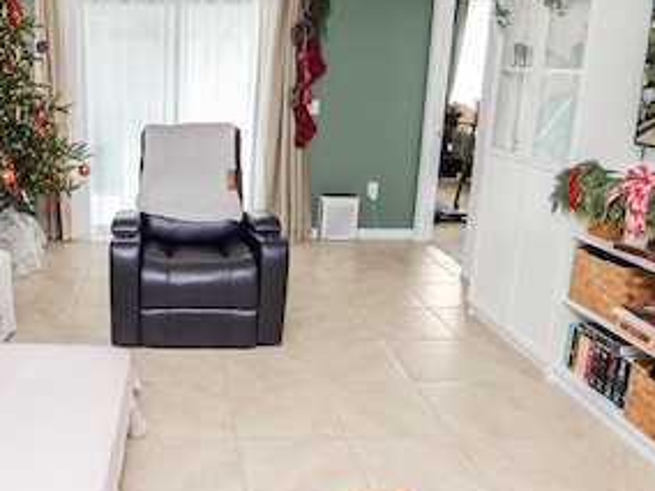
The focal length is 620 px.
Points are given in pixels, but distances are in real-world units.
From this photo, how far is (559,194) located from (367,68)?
7.88ft

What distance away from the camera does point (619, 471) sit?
2.65m

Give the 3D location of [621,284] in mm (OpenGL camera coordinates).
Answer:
(1100, -132, -2882)

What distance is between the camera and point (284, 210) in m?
5.10

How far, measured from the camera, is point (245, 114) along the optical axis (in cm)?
494

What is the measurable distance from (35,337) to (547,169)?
8.64 ft

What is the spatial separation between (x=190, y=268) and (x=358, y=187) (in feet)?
8.47

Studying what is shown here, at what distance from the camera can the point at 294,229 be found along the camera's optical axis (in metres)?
5.19

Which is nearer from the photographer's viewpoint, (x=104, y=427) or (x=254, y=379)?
(x=104, y=427)

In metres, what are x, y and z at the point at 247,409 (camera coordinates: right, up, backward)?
(-0.35, -0.67, -2.66)

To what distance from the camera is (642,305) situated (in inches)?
115

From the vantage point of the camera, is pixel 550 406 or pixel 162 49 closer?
pixel 550 406

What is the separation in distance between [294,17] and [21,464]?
399cm

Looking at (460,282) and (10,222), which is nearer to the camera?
(10,222)

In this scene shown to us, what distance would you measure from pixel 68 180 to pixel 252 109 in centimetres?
163

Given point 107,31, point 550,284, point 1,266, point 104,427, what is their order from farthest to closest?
point 107,31 → point 550,284 → point 1,266 → point 104,427

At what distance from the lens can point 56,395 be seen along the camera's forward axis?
5.93 feet

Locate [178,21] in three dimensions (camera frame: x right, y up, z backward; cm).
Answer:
(-114, 173, -454)

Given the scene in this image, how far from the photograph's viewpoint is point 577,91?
3.11m

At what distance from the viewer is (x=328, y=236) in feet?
17.2

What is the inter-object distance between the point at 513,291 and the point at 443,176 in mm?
4179

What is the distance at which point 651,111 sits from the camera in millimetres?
2785

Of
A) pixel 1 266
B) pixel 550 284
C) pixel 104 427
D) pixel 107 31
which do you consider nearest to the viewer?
pixel 104 427
